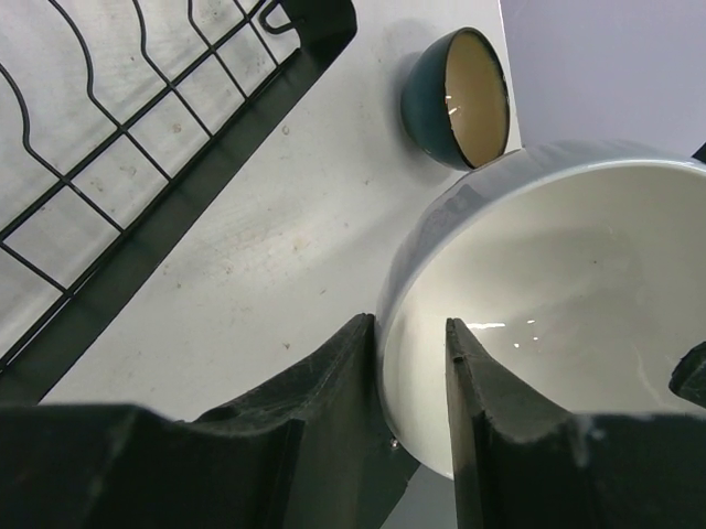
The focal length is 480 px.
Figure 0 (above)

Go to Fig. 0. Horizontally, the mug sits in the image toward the right.
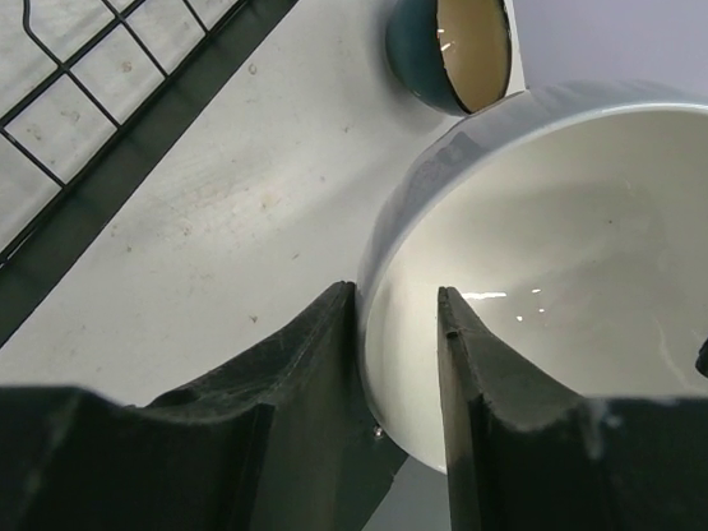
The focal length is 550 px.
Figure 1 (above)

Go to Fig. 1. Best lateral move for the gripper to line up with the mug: right.
